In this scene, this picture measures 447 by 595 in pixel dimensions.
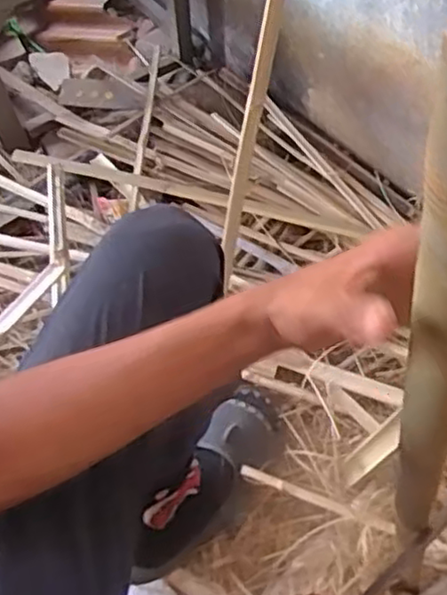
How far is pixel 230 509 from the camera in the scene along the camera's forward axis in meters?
0.927

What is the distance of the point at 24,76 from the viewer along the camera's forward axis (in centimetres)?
133.0

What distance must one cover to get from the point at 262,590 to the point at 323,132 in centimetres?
73.3

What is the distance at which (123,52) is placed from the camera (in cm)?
135.0

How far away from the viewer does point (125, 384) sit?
1.470 ft

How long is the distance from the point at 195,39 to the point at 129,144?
0.301 meters

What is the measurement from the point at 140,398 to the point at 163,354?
3.2cm

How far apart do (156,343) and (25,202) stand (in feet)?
2.586

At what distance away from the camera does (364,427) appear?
97.5cm

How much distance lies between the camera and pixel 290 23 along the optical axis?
1040mm

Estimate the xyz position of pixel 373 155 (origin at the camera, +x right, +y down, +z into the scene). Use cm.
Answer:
(26.7, -25.2, 113.3)

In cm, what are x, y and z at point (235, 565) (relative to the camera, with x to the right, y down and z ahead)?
(1.9, 32.9, 92.9)

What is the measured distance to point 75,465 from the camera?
0.470 m

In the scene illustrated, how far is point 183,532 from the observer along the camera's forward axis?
2.982 ft

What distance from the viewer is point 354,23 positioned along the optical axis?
0.929 meters

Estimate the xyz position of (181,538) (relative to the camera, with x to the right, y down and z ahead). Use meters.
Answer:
(-0.048, 0.289, 0.907)
